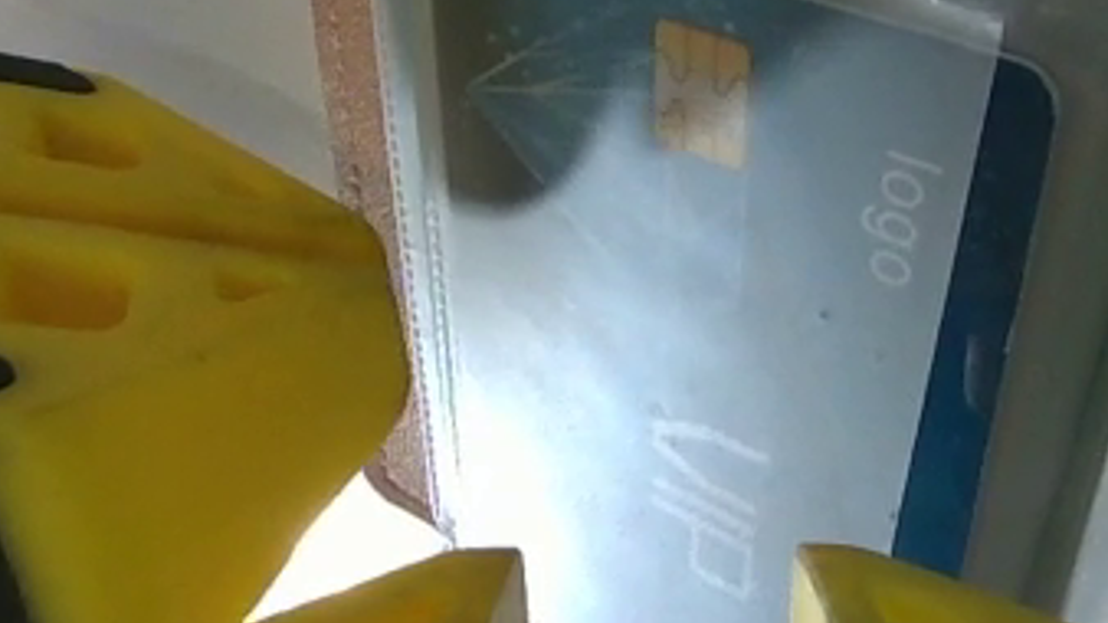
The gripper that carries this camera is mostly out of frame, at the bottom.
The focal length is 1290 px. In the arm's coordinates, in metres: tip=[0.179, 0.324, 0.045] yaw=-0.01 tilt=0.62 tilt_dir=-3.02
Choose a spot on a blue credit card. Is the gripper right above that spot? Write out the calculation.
Blue credit card: pixel (732, 218)
Where the gripper would land: (804, 446)
Gap right in the picture ≈ -0.008 m
Gap up in the picture ≈ 0.020 m
Picture right, in the arm's axes = (cos(yaw), sin(yaw)) = (cos(-0.01), sin(-0.01)) = (1.000, -0.010)
Picture up, in the arm's axes = (-sin(yaw), cos(yaw)) = (0.010, 1.000)
Move = gap right * picture right + gap up * picture up = -0.008 * (1.000, -0.010) + 0.020 * (0.010, 1.000) = (-0.008, 0.020) m
New position = tip + move = (0.179, 0.324) + (-0.008, 0.020) = (0.171, 0.344) m
Distance to move = sqrt((-0.008)^2 + 0.020^2) = 0.022 m
Lined up (within 0.02 m)? 0.022 >= 0.02, so no
